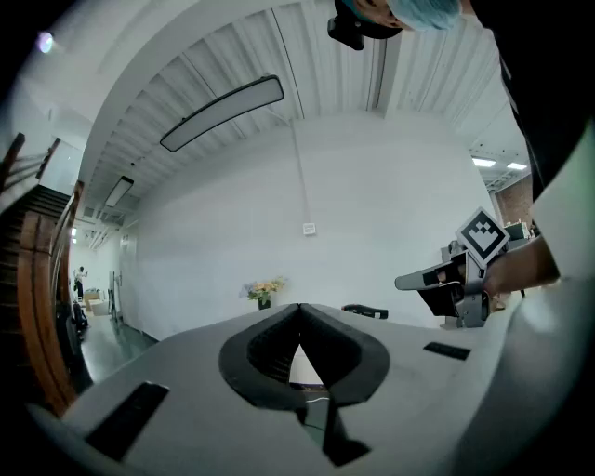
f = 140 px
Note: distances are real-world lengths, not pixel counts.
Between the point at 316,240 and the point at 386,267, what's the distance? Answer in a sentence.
It comes to 57.7 centimetres.
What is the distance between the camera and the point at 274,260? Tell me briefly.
Estimated at 113.4 centimetres.
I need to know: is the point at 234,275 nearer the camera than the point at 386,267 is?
nope
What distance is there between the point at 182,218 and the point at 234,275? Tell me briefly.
Around 110.9 centimetres.
